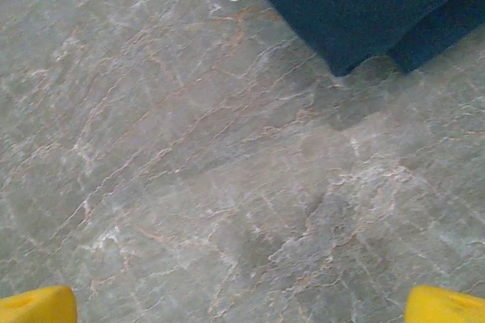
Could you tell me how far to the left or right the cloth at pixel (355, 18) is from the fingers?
Right by 4.8 centimetres.
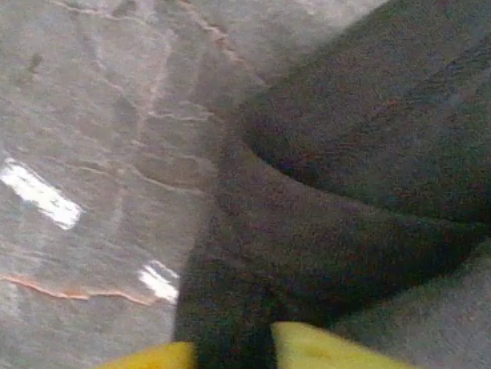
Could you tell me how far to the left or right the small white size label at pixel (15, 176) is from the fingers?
Left by 5.0 centimetres.
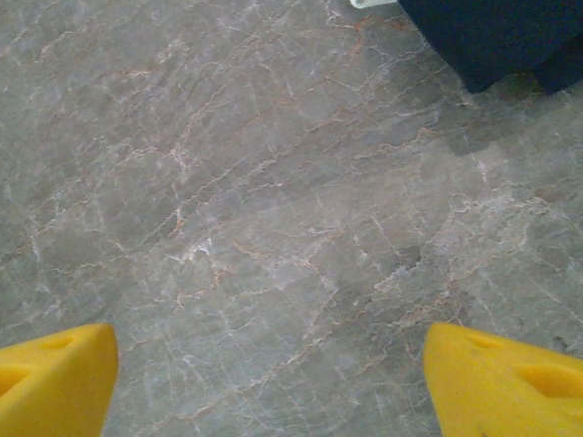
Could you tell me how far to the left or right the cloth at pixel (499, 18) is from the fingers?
Right by 9.1 centimetres.
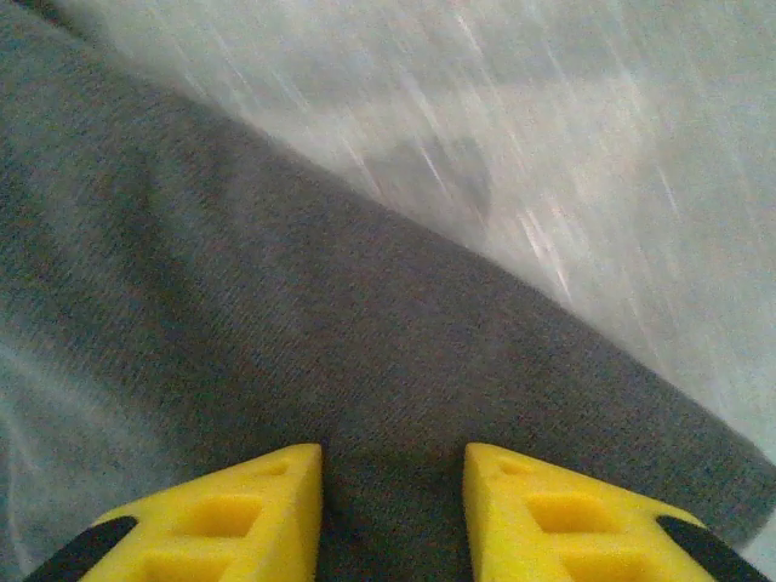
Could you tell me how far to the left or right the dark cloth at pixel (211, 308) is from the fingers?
Left by 3.7 centimetres.
